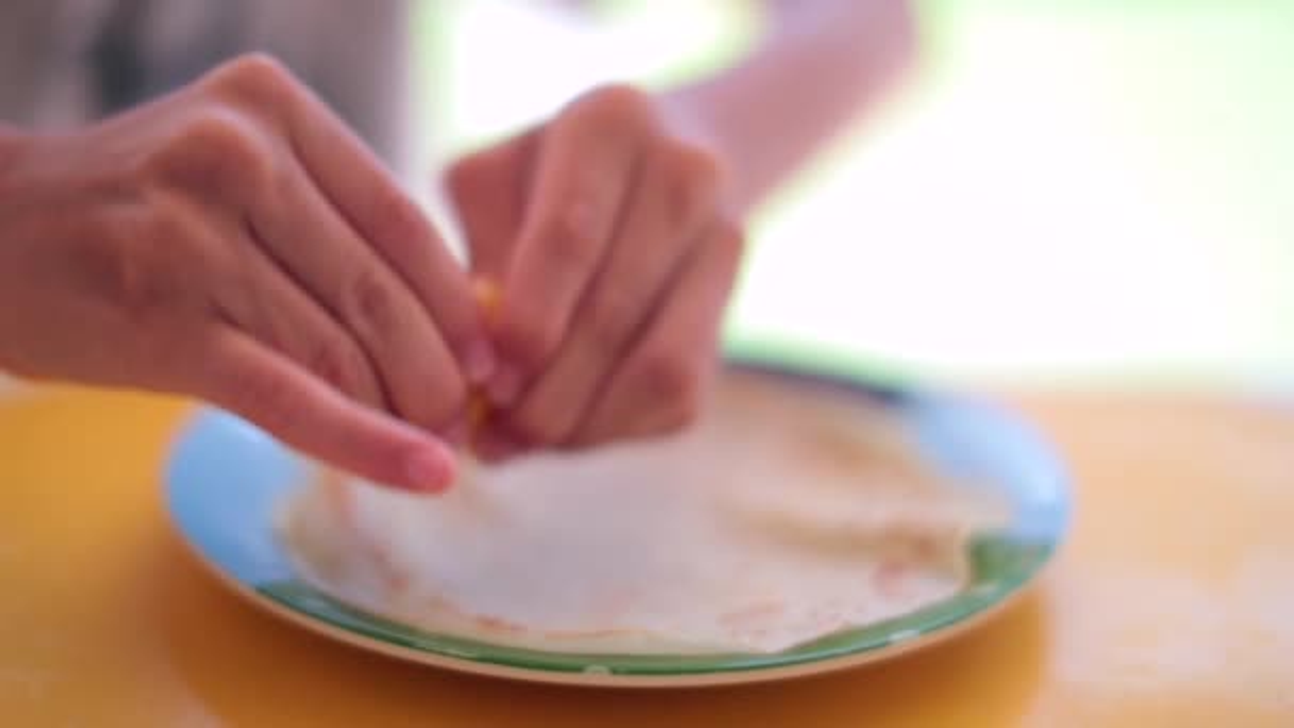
Tell me how far into the scene the crepe sits, measured from the camera. A rough figure will do. Tell me briefly.
Answer:
Roughly 53cm from the viewpoint.
Hey, which is nearer the camera, pixel <550, 524> or pixel <1290, 431>? Answer in a sentence.
Answer:
I'd say pixel <550, 524>.
Tell me how far it is between pixel <1188, 526> and pixel <1290, 431>. A rough figure will do. Answer in a sentence.
Answer:
It comes to 9cm.
I need to know if pixel <507, 407> is closer than 100cm to the camera.
Answer:
yes
Find the distance between pixel <1188, 526> and the camera. A rough figure will do. Answer in a sentence.
Answer:
It's 57cm away.
